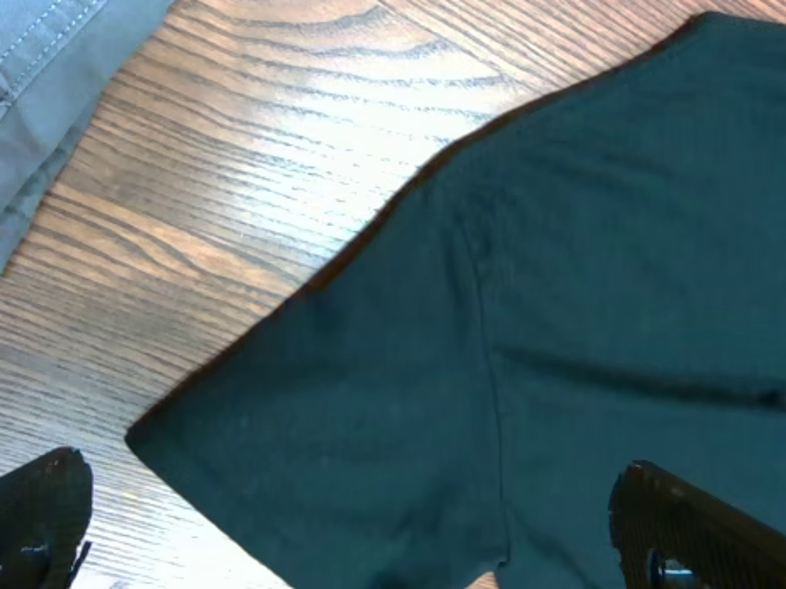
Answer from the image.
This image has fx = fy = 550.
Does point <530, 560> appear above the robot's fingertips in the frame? No.
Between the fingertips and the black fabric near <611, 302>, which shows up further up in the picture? In the picture, the black fabric near <611, 302> appears further up.
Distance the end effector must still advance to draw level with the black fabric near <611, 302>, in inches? About 7.2 in, forward only.
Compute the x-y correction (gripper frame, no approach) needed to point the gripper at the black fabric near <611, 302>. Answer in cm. Move the gripper 13.4 cm right and 6.3 cm down.
